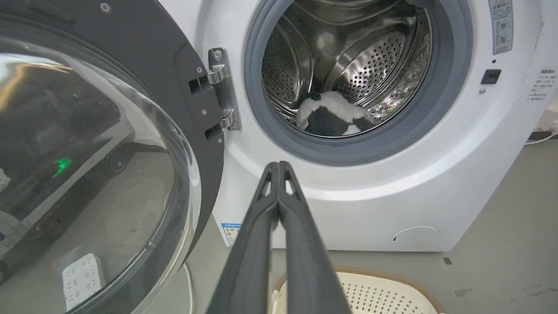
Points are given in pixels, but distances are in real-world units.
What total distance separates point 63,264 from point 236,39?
350mm

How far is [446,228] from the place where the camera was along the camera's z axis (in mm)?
483

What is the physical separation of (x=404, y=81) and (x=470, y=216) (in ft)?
1.289

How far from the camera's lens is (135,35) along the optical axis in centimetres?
21.3

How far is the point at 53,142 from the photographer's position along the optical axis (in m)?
0.176

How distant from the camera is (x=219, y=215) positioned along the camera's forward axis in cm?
53.0

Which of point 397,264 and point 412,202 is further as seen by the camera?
point 397,264

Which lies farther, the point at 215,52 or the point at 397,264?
the point at 397,264

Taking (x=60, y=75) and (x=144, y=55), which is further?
(x=144, y=55)

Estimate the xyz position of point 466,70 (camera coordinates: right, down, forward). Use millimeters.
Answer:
(284, -120, 302)

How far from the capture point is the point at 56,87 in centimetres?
15.6

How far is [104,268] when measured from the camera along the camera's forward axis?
26.0 cm

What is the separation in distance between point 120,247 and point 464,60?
1.758 feet

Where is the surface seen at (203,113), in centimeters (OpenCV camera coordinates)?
(-10.3, -5.5, 30.8)

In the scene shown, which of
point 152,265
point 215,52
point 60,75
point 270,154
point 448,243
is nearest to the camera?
point 60,75

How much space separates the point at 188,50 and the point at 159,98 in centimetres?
7.2

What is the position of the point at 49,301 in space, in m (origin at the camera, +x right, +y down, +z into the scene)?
(-0.241, 0.161, 0.214)

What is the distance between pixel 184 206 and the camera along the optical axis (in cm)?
25.5

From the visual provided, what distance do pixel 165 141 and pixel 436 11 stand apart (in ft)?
1.325

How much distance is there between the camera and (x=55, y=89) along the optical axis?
0.516ft

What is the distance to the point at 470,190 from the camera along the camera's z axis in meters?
0.409

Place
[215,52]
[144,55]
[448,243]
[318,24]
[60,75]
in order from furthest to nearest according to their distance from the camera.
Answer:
[318,24] → [448,243] → [215,52] → [144,55] → [60,75]

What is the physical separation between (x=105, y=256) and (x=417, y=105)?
533 mm
